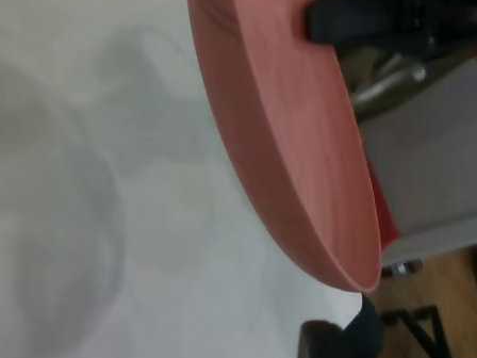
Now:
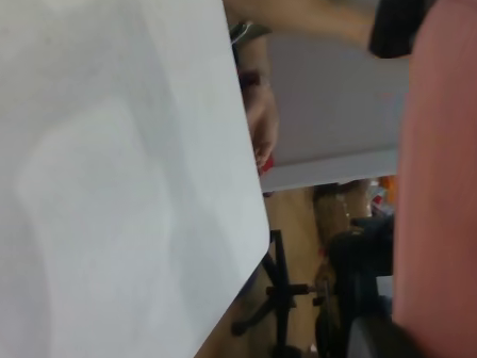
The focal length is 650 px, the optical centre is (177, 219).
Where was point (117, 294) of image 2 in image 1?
[199, 341]
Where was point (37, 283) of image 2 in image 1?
[127, 330]
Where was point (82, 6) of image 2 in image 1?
[154, 123]
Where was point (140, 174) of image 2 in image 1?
[214, 244]
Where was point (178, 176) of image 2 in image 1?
[252, 244]
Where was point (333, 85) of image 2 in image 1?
[442, 151]
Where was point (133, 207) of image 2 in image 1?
[209, 271]
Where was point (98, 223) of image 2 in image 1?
[177, 284]
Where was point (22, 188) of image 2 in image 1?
[112, 259]
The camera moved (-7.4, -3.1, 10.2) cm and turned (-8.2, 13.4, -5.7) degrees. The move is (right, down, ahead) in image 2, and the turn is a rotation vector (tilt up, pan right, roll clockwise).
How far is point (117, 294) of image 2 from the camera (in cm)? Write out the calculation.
Match in image 1: (199, 341)
Lens distortion: small
With the camera's turn undone = (199, 341) rotated by (8.2, -13.4, 5.7) degrees = (38, 242)
Shift in x = 38 − 117 = -79 px
Pixels from centre = 38 − 177 = -139 px
Depth = (focal length × move right − pixels from centre × move ahead) / shift = (650 × (-7.4) − (-139) × 10.2) / (-79) = (-4810 − (-1417.8)) / (-79) = -3392.2 / (-79) = 42.9 cm
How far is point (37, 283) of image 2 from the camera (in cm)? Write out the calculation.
Match in image 1: (127, 330)
Lens distortion: small
With the camera's turn undone = (127, 330) rotated by (8.2, -13.4, 5.7) degrees = (-37, 225)
Shift in x = -37 − 37 = -74 px
Pixels from centre = -37 − 177 = -214 px
Depth = (focal length × move right − pixels from centre × move ahead) / shift = (650 × (-7.4) − (-214) × 10.2) / (-74) = (-4810 − (-2182.8)) / (-74) = -2627.2 / (-74) = 35.5 cm
